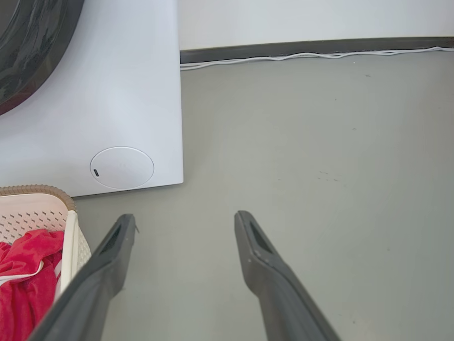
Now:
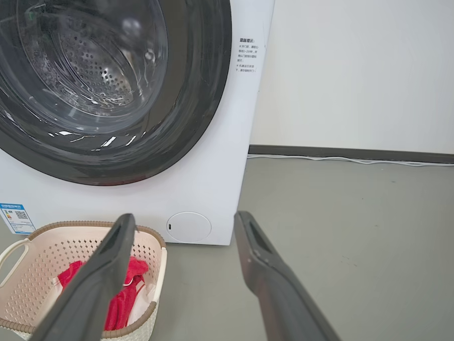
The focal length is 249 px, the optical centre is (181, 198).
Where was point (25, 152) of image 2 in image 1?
out of view
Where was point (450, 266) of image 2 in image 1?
[440, 166]
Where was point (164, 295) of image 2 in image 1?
hidden
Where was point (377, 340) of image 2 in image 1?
[372, 270]
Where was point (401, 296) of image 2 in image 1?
[391, 211]
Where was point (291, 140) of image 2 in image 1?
[245, 37]
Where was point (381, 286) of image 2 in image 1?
[368, 203]
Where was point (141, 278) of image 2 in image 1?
[63, 256]
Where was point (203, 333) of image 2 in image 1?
[161, 308]
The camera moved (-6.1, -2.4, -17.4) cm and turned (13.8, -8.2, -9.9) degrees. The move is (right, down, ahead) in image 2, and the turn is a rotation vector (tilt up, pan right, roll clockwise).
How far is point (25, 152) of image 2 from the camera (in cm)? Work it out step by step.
In image 1: out of view, so can't triangulate
Depth by eye ≈ 51.6 cm
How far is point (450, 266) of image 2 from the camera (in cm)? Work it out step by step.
In image 1: (440, 166)
Lens distortion: too large to triangulate
Depth by eye ≈ 57.9 cm
